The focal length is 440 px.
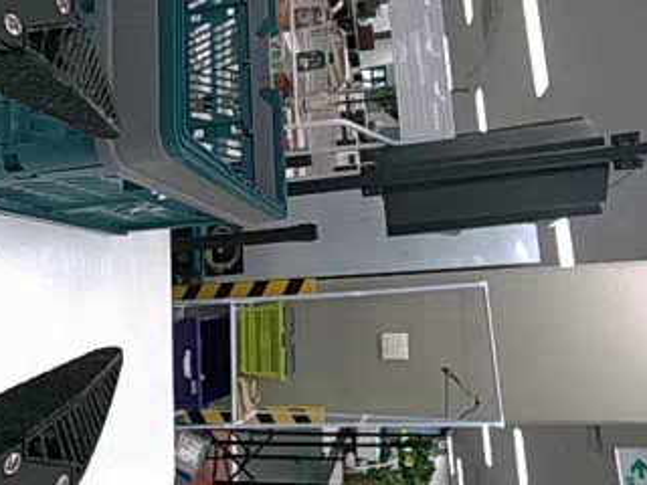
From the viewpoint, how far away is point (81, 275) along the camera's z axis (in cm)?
52.6

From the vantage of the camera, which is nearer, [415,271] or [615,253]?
[415,271]

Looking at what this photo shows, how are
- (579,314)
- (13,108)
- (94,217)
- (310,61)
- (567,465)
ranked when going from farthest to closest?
1. (567,465)
2. (579,314)
3. (310,61)
4. (94,217)
5. (13,108)

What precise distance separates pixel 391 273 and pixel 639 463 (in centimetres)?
201.8

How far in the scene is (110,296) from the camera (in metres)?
0.58

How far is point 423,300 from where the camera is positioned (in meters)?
2.19

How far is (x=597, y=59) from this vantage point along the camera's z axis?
338.5 cm

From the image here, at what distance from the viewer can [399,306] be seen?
220.5cm

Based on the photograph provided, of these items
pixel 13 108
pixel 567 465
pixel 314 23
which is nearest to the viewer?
pixel 13 108

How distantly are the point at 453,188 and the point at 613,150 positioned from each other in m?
0.47

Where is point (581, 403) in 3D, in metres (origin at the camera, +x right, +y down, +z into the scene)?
(1.134, 0.711, 2.010)

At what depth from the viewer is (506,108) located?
16.123ft

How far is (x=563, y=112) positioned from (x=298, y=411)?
3.27 meters

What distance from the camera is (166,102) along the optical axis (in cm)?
27.9

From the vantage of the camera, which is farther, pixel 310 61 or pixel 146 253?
pixel 310 61

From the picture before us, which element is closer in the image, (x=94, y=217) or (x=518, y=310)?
(x=94, y=217)

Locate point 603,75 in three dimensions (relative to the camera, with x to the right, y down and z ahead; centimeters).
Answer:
(201.0, -120.4, 328.0)

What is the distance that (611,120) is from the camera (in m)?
3.12

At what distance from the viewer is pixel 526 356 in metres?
2.08

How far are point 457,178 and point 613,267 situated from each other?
1.09 meters

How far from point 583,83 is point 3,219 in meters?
4.07

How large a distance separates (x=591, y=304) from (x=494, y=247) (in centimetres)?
47.7

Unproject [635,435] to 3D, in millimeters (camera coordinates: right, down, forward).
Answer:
(1989, 1236, 2936)
